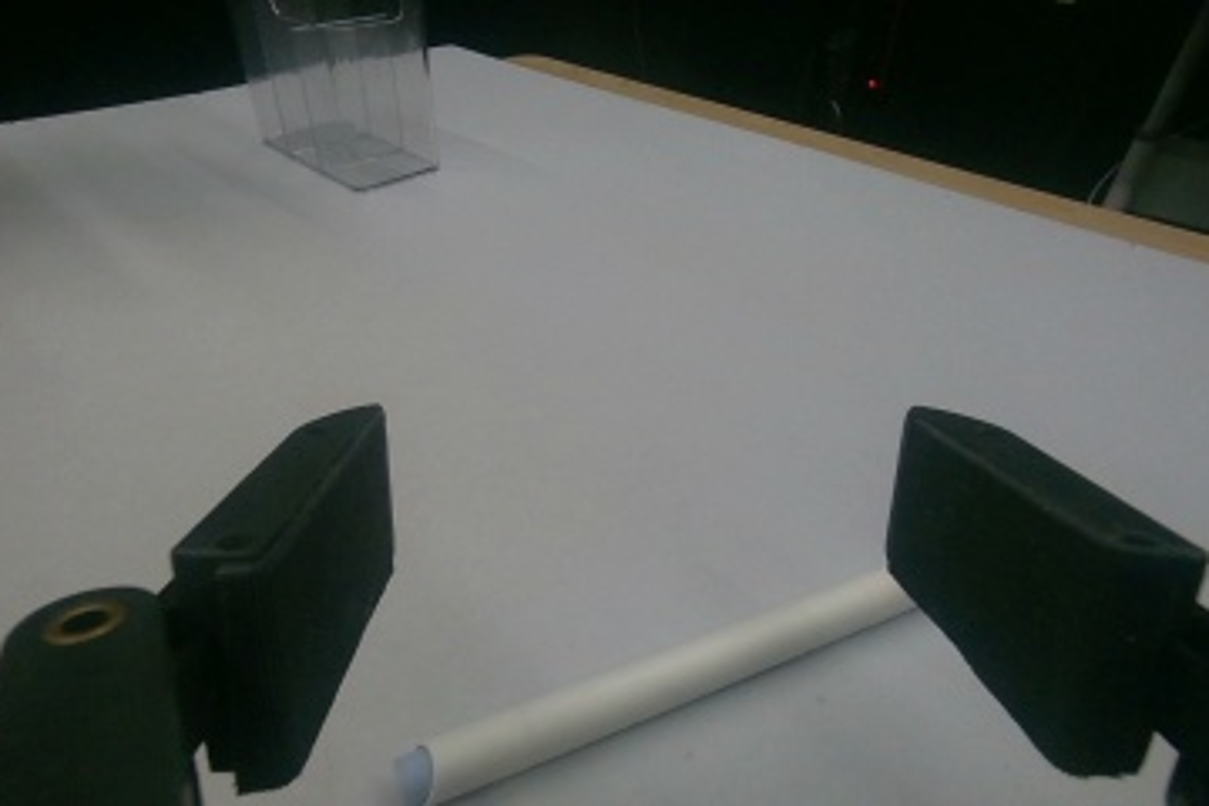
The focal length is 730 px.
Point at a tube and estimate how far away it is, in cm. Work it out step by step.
Position in the image: (656, 693)
Edges: (633, 667), (653, 716)
Size in the image = √((653 − 633)² + (716 − 667)²) = 53 px
True size ≈ 1.2 cm
Depth = focal length × true size / size in the image = 730 × 1.2 / 53 = 16.5 cm
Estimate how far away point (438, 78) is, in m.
0.63
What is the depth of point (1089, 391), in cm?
27.4
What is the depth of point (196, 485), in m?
0.23
